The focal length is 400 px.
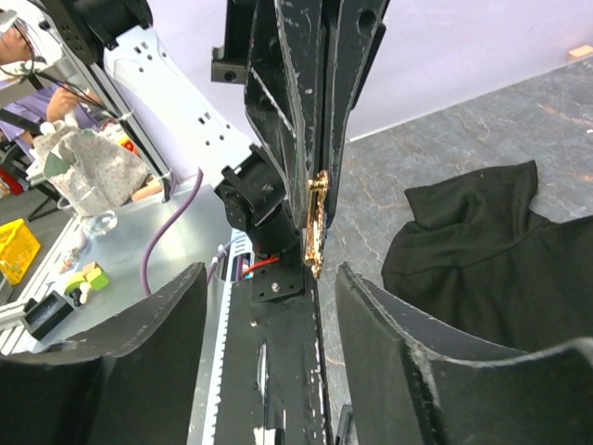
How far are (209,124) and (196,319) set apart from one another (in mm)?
394

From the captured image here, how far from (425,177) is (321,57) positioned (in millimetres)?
458

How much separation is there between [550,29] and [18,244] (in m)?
2.965

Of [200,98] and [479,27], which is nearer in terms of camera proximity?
[200,98]

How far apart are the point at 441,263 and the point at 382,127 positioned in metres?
0.427

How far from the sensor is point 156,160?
2.674 ft

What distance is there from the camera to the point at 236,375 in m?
0.434

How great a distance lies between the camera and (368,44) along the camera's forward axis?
0.512 feet

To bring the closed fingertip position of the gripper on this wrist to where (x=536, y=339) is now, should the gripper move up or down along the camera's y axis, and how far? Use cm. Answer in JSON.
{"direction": "down", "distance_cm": 8.5}

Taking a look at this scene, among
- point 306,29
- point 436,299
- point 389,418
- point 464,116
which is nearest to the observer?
point 389,418

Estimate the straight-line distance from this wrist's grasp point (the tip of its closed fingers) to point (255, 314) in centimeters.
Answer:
36.0

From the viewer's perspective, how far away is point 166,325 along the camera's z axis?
0.086 meters

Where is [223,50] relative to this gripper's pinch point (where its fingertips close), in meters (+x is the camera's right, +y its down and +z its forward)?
(-0.027, -0.104, 0.050)

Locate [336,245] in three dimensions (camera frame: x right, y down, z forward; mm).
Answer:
(53, 31, 542)

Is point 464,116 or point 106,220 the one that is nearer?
point 464,116

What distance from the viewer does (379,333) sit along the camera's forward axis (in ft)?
0.276

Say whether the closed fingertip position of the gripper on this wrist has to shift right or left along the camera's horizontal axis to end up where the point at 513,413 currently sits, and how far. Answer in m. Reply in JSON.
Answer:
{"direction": "right", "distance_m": 0.031}

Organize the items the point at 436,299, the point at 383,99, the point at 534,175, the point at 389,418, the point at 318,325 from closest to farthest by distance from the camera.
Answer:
1. the point at 389,418
2. the point at 436,299
3. the point at 318,325
4. the point at 534,175
5. the point at 383,99

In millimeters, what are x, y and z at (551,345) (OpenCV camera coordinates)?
(216, 104, 349)

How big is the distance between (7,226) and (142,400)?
3.291m

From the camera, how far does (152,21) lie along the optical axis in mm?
455

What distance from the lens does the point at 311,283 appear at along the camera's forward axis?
503mm

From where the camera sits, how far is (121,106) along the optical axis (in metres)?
0.732

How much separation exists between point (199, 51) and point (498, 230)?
55.9 centimetres

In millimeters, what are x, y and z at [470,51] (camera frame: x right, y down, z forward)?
(304, -300, 716)

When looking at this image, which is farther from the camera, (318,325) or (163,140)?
(163,140)

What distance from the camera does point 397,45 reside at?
2.314ft
